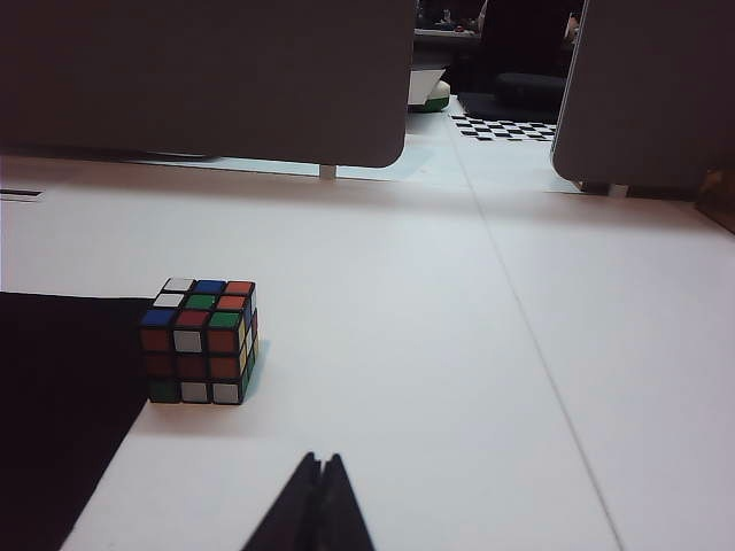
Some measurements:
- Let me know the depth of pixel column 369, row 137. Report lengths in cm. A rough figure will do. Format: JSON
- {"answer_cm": 70}
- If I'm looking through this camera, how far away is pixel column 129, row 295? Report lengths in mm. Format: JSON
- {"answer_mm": 432}
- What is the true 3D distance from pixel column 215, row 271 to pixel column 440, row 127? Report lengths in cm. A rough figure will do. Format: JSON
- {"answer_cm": 70}
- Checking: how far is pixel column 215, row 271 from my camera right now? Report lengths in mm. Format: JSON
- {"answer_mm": 477}
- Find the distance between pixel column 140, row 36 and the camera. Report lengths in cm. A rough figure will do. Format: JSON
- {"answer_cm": 63}
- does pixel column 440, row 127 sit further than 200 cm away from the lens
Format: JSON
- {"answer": false}
